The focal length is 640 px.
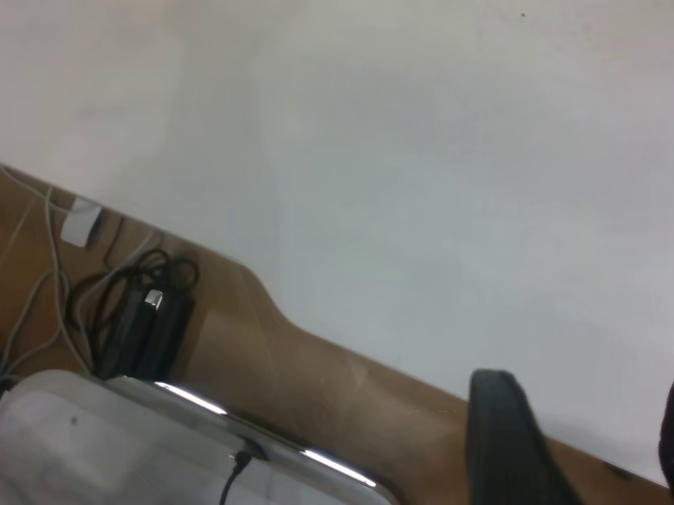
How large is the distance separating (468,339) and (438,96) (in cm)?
16.6

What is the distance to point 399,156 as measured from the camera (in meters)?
0.432

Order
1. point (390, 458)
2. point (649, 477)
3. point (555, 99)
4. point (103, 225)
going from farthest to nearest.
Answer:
point (103, 225), point (390, 458), point (555, 99), point (649, 477)

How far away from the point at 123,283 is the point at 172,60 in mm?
1092

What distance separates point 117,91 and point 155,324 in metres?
0.998

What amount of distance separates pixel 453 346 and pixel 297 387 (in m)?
1.019

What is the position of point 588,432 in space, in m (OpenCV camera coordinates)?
(0.150, 0.103, 0.378)

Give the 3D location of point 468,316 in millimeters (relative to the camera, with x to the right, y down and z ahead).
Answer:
(86, 37, 402)

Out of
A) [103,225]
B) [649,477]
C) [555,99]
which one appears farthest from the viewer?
[103,225]

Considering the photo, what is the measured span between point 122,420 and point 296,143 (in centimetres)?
44.6

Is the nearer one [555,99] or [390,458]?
[555,99]

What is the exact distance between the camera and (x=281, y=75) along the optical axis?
457mm

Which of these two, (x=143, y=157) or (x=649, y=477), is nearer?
(x=649, y=477)

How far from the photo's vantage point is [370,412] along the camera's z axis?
135.1 centimetres

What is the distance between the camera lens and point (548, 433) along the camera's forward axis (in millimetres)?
383

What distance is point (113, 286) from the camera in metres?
1.486

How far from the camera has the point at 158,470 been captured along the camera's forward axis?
2.313 ft

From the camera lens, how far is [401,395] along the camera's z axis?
4.424ft

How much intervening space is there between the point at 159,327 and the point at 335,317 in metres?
1.066

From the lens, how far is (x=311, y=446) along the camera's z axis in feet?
4.446

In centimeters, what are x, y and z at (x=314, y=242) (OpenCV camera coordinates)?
(-1.1, -1.0, 42.7)

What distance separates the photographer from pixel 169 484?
2.294 ft

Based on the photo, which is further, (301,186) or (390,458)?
(390,458)
